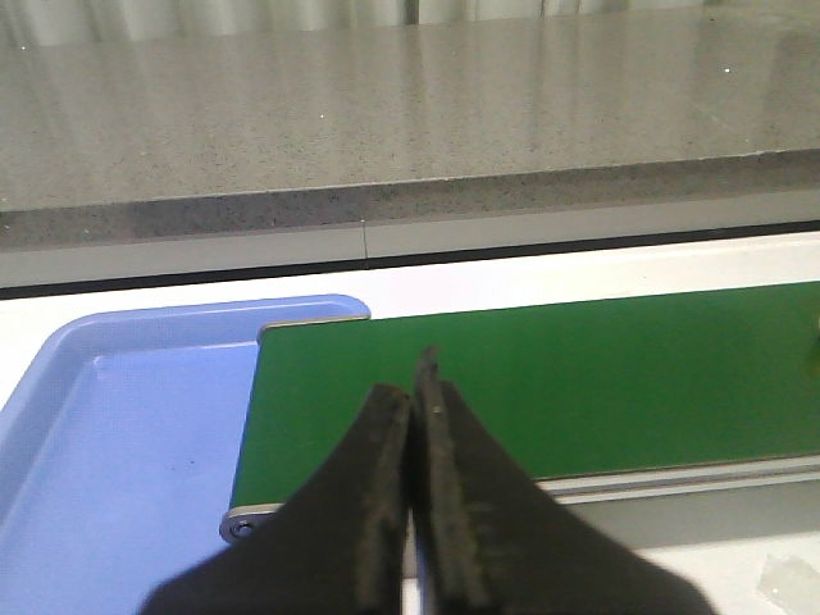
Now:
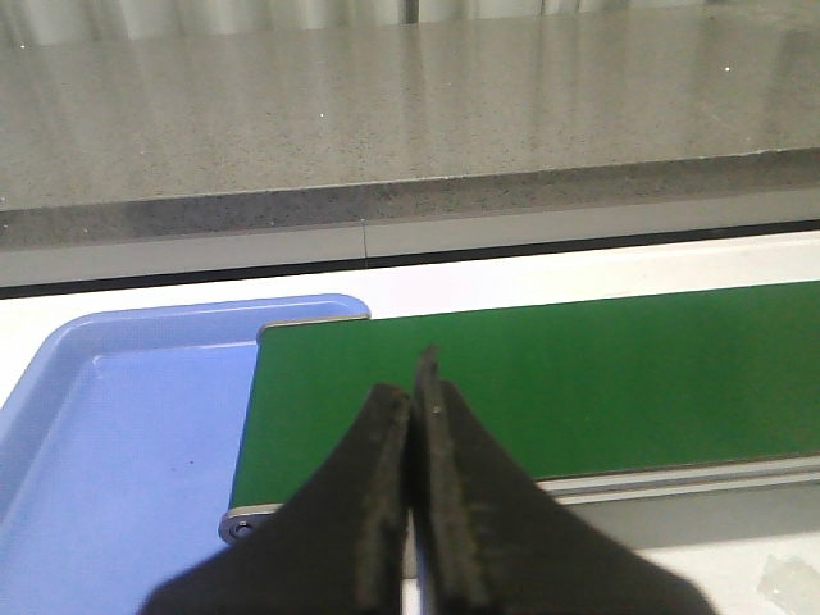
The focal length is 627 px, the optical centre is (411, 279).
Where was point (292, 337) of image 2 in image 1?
[293, 337]
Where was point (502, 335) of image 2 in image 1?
[502, 335]
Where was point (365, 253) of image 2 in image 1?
[366, 253]
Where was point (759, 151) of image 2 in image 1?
[758, 152]
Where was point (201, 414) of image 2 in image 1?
[202, 414]
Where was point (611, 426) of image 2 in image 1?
[611, 426]
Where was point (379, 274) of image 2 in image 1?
[380, 275]
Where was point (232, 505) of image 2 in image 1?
[233, 505]
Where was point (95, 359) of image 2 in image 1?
[96, 359]
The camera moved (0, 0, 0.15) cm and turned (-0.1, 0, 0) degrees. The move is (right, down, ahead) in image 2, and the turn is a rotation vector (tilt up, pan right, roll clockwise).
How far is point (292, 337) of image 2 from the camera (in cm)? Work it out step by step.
In image 1: (293, 337)
Lens distortion: small
With the camera's turn undone = (293, 337) rotated by (0.1, 0, 0) degrees = (293, 336)
Parallax in x = 293 - 292 = 1 px, too small to triangulate
Depth by eye ~ 43.5 cm
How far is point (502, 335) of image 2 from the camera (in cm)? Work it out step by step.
In image 1: (502, 335)
Lens distortion: small
With the camera's turn undone = (502, 335) rotated by (0.1, 0, 0) degrees = (502, 334)
Parallax in y = 334 - 335 = -1 px, too small to triangulate
Depth by eye ~ 42.8 cm
